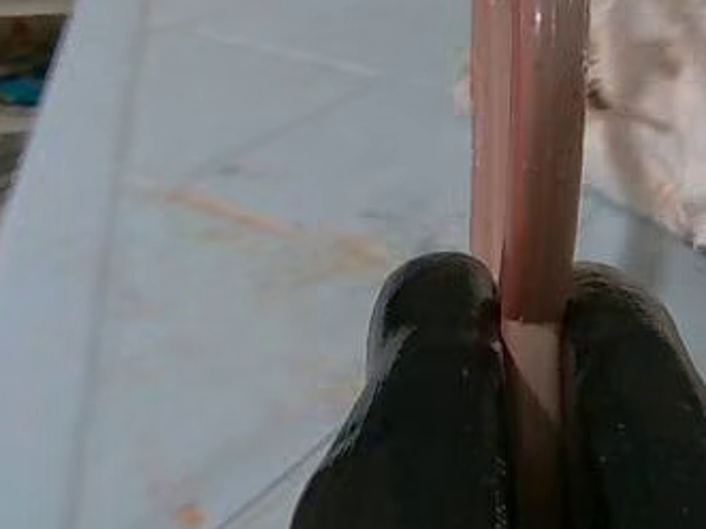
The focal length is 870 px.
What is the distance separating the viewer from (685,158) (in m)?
0.236

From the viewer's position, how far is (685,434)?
2.48 inches

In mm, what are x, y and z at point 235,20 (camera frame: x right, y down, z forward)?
(-53, -113, 410)

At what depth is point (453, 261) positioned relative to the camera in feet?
0.290

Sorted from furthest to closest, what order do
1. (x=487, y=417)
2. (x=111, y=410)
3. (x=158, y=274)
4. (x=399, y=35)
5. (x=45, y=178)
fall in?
(x=399, y=35) > (x=45, y=178) > (x=158, y=274) > (x=111, y=410) > (x=487, y=417)

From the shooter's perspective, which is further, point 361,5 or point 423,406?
point 361,5

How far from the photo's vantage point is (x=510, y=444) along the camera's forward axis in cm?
7.4

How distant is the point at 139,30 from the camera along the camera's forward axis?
0.401 meters

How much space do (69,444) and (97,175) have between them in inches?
4.68

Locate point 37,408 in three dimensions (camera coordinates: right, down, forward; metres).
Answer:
(-0.070, 0.032, 0.206)

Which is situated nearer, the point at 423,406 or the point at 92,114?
the point at 423,406

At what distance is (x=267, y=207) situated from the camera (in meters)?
0.272

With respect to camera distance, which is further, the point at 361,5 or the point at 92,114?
the point at 361,5

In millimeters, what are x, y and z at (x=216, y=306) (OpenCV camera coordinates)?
(-35, 11, 233)

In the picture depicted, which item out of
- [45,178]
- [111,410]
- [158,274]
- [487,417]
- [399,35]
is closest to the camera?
[487,417]

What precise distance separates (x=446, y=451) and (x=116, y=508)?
0.438 feet

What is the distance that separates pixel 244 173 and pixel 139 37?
0.140m

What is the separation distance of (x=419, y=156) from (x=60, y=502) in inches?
6.41

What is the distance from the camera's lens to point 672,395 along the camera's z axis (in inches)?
2.60

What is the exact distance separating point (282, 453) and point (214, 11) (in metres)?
0.286

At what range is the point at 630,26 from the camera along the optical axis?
0.279m

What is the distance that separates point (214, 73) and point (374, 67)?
65mm

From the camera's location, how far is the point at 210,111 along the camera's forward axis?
329 millimetres
